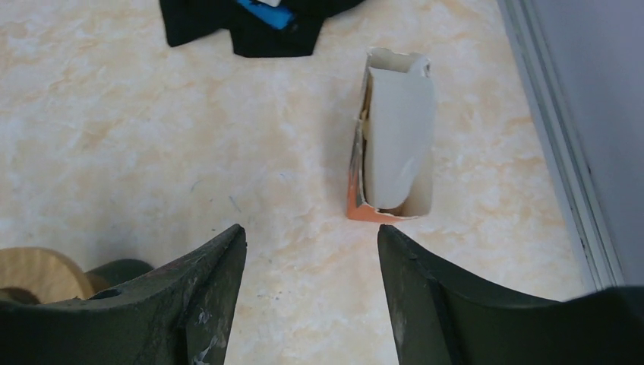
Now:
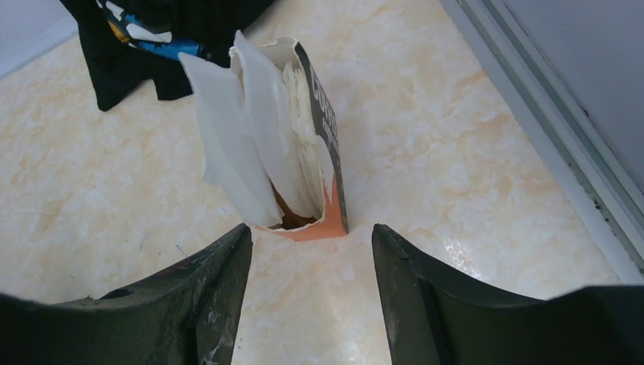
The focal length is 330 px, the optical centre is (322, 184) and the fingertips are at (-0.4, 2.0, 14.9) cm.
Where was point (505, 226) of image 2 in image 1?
[518, 246]
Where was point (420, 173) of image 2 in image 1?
[463, 187]
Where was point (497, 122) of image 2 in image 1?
[531, 161]
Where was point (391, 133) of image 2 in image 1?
[446, 147]
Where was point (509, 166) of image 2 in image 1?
[533, 200]
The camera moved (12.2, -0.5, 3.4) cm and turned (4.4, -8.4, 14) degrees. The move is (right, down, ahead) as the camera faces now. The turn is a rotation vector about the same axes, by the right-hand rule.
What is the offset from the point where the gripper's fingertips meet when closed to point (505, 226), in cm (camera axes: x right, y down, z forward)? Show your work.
Match in image 1: (518, 246)
Lens distortion: small
With the camera's turn undone = (518, 246) rotated by (-4.4, 8.4, -14) degrees = (607, 219)
Disparity in x = 607 - 505 = 102 px
Pixels from centre = 607 - 322 = 285 px
Depth = (focal length * move right - pixels from centre * move ahead) / disparity = (330 * 12.2 - 285 * 3.4) / 102 = (4026 - 969) / 102 = 3057 / 102 = 30.0 cm
Right of the camera ≈ 16.8 cm
Down from the camera ≈ 3.9 cm
From the fingertips = (right, down, depth) - fingertips = (16.8, 3.9, 30.0) - (-0.4, 2.0, 14.9) = (17.2, 1.9, 15.1) cm
If I closed now, would that point be between the fingertips? no
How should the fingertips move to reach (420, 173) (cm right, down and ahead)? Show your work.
Match in image 1: (463, 187)
Lens distortion: small
With the camera's turn undone = (463, 187) rotated by (-4.4, 8.4, -14) degrees = (523, 170)
Disparity in x = 523 - 420 = 103 px
Pixels from centre = 523 - 322 = 201 px
Depth = (focal length * move right - pixels from centre * move ahead) / disparity = (330 * 12.2 - 201 * 3.4) / 103 = (4026 - 683.4) / 103 = 3342.6 / 103 = 32.5 cm
Right of the camera = (x - centre x) * depth / focal length = (420 - 322) * 32.5 / 330 = 9.7 cm
Down from the camera = (y - centre y) * depth / focal length = (173 - 184) * 32.5 / 330 = -1.1 cm
From the fingertips = (right, down, depth) - fingertips = (9.7, -1.1, 32.5) - (-0.4, 2.0, 14.9) = (10.1, -3.1, 17.6) cm
If I closed now, would that point be between the fingertips? no
